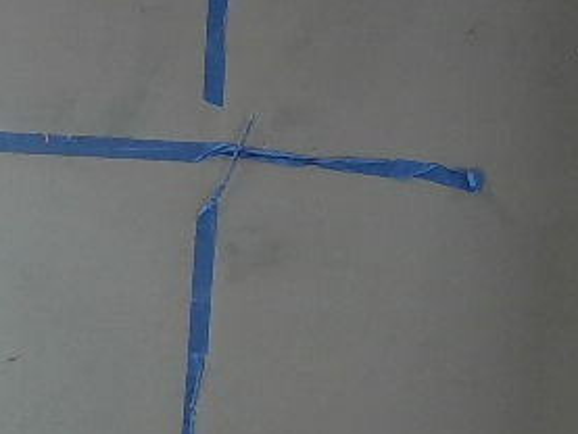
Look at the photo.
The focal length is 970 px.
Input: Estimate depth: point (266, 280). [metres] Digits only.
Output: 0.488
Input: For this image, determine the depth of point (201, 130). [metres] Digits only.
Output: 0.470
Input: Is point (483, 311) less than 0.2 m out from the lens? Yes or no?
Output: no
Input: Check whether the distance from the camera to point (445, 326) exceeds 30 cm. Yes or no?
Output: yes
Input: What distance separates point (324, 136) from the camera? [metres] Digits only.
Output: 0.478
